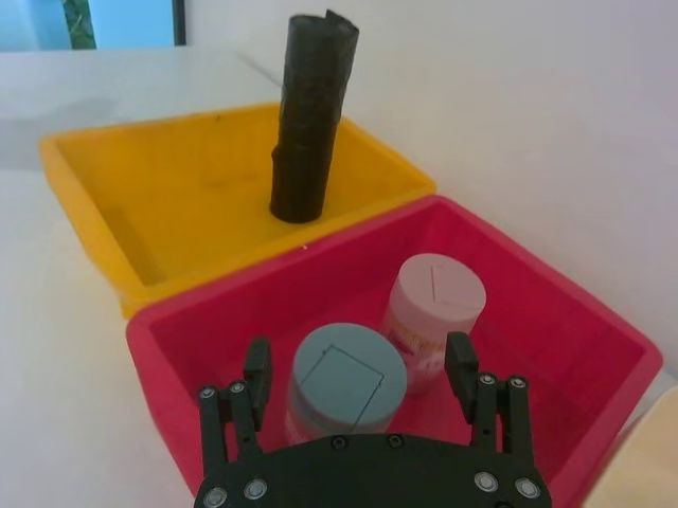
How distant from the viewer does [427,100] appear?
16.84 inches

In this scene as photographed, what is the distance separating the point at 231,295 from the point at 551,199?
28.9 cm

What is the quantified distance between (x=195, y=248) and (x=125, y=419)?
0.140 m

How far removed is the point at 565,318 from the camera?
27.2 centimetres

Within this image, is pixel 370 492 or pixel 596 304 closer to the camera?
pixel 370 492

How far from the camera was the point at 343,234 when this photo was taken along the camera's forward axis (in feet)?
0.887

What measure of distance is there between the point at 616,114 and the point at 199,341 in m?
0.329

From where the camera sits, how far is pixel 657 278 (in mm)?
321

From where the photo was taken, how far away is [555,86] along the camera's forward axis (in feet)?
1.089

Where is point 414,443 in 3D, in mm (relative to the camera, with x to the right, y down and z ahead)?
(20, 51, 110)

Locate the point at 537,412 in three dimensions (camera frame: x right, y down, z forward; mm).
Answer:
(131, 105, 274)

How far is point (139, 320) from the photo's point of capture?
0.194 metres

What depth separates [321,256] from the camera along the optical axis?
0.258 m

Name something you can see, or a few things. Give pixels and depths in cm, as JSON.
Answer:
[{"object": "blue-lidded jar", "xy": [348, 386], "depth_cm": 17.2}]

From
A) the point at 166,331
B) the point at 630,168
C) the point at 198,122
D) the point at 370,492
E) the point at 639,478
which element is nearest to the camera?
the point at 370,492

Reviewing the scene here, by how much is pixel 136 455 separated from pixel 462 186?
1.184ft

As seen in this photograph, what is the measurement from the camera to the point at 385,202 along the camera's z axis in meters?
0.303

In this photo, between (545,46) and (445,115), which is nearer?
(545,46)
